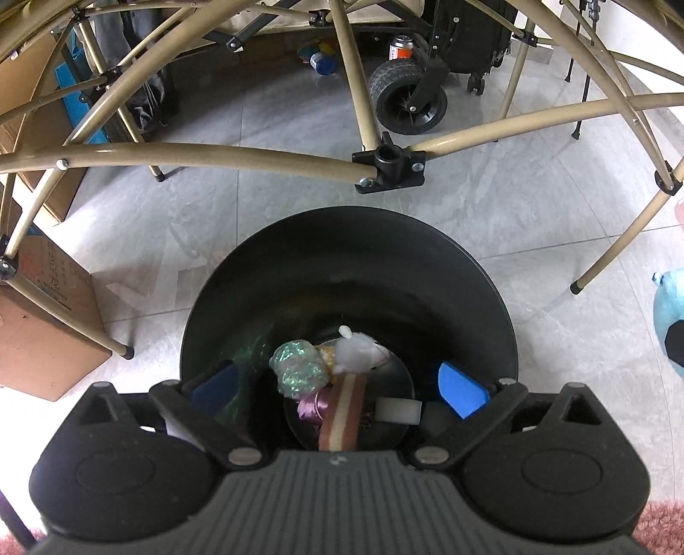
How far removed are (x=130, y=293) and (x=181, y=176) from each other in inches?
11.80

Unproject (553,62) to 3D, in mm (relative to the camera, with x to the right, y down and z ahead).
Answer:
(1055, -1103, 1018)

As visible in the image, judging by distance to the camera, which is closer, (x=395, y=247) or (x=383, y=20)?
(x=395, y=247)

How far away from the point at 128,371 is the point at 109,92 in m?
0.48

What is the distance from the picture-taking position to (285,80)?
2.705ft

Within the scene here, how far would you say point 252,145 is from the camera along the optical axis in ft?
2.23

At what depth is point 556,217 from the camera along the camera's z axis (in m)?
0.57

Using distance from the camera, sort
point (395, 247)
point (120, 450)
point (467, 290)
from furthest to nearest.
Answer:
1. point (395, 247)
2. point (467, 290)
3. point (120, 450)

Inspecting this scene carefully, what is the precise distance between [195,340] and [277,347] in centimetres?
16.3

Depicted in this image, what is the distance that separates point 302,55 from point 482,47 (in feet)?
1.85

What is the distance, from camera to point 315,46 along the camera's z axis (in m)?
0.83

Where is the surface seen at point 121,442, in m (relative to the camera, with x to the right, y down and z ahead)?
(-0.050, 0.036, 0.054)

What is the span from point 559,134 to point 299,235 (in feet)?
3.07

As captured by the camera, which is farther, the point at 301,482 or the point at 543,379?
the point at 543,379

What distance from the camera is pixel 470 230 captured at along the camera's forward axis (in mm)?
555

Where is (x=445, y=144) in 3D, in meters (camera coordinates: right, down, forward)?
(0.071, -0.096, 0.194)

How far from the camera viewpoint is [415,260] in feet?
0.84

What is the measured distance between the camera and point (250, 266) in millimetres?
235

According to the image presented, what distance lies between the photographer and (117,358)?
1.500 ft

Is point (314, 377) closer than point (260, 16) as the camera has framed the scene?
Yes

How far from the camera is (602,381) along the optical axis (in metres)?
0.41

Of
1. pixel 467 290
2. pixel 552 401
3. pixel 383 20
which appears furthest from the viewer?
pixel 383 20

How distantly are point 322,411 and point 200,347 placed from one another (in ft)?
0.64
